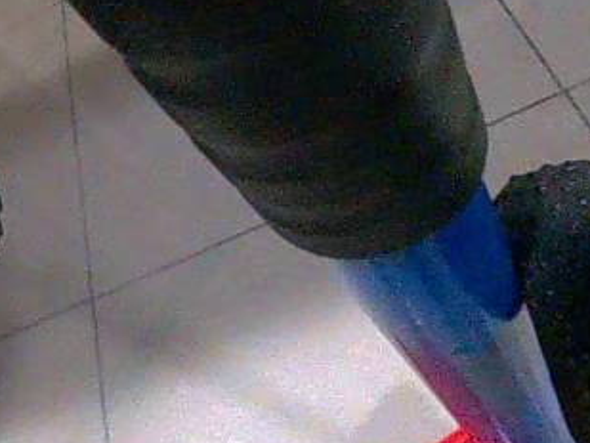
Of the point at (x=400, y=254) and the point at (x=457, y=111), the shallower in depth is the point at (x=457, y=111).
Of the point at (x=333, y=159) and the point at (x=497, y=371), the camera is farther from the point at (x=497, y=371).
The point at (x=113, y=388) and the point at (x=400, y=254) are 76.8 centimetres apart.
